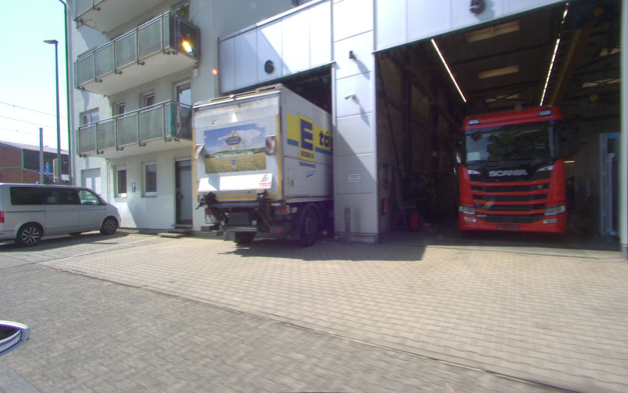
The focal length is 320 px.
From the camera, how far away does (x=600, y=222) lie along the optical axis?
859 centimetres

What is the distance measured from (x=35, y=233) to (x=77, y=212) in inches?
70.0

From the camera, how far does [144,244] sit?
9992mm

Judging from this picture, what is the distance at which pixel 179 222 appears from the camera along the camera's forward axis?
1249cm

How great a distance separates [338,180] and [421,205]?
6.53 metres

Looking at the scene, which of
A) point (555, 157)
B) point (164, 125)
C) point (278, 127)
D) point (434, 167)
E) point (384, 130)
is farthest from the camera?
point (434, 167)

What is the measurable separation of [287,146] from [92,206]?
9.51 metres

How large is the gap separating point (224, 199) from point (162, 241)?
4.33 m

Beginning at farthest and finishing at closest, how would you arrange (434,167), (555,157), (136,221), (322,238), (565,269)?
(434,167)
(136,221)
(322,238)
(555,157)
(565,269)

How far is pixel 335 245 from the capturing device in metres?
8.34

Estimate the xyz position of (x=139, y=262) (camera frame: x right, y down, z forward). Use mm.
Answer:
(-3903, 1278, 7169)

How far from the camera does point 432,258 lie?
668cm

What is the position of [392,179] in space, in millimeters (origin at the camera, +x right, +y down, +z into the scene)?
(2727, -764, 11163)

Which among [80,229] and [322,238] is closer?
[322,238]

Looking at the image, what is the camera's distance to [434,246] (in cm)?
780

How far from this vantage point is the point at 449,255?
6.83 meters

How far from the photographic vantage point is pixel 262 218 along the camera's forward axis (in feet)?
25.8

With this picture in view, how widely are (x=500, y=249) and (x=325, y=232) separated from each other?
5.63 m

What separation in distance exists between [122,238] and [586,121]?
28882 millimetres

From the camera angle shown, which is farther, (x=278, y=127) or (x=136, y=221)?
(x=136, y=221)

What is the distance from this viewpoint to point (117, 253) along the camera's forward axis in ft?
27.8

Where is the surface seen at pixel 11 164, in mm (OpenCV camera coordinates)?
(-36599, -4436, 38864)

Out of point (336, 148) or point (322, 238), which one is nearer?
point (336, 148)
